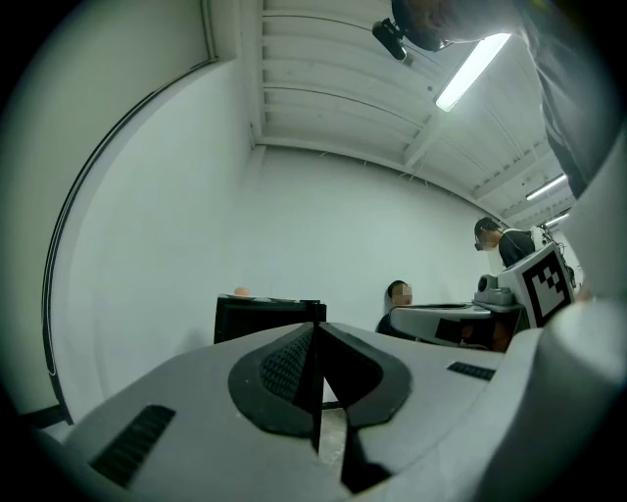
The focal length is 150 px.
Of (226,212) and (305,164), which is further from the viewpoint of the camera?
(305,164)

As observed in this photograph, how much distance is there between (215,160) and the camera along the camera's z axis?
849 millimetres

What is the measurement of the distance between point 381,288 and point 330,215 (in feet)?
3.040

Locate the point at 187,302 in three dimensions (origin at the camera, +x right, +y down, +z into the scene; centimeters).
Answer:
(-75.6, 31.2, 68.6)

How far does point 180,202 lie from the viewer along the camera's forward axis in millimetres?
607

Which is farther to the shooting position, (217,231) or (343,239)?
(343,239)

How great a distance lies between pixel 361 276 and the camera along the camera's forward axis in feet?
4.619

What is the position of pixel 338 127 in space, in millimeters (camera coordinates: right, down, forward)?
(283, -1508, 1512)

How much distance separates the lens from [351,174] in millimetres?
1727

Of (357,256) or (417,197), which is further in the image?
(417,197)

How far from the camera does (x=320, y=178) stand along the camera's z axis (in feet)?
5.342

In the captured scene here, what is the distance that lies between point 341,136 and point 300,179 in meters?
0.840

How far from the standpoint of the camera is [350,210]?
158.0cm

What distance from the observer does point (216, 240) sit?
102.7 cm

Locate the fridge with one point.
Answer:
(256, 320)

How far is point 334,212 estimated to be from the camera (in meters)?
1.540

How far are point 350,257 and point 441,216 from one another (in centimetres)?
176.9

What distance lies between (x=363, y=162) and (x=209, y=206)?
1.933 m
